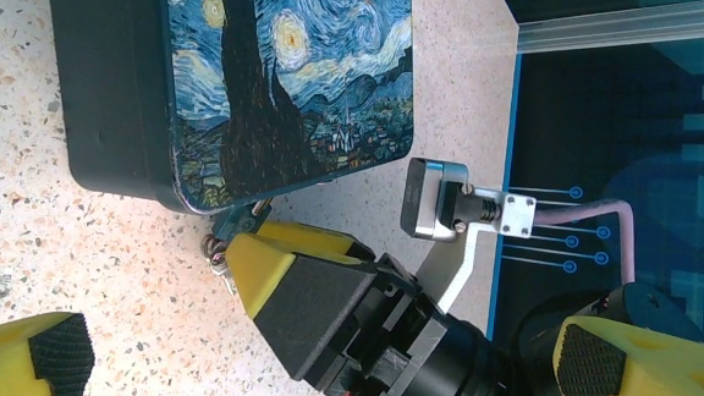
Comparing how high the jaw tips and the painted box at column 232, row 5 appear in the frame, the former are lower.
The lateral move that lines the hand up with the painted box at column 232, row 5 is 3 cm left.
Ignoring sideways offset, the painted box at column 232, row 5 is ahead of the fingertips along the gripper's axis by 10 cm.
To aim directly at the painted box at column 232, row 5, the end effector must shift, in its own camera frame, up.
